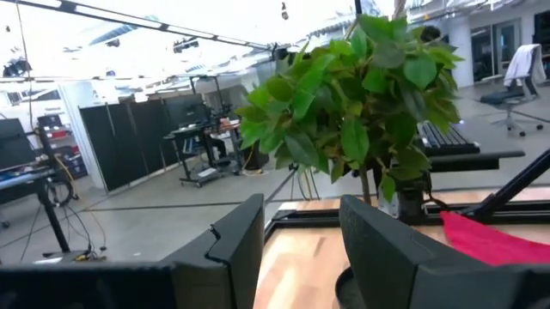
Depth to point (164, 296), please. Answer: about 3.6 cm
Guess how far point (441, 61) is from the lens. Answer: about 28.4 cm
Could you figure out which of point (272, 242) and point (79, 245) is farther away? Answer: point (79, 245)
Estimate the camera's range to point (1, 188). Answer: about 227.4 cm
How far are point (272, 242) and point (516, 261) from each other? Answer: about 57.1 cm
